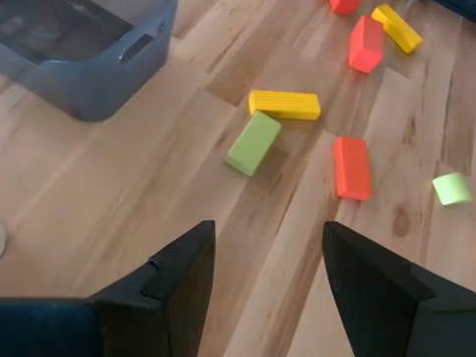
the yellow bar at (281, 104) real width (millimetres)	27
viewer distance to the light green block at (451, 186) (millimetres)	328
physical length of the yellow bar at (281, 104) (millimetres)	74
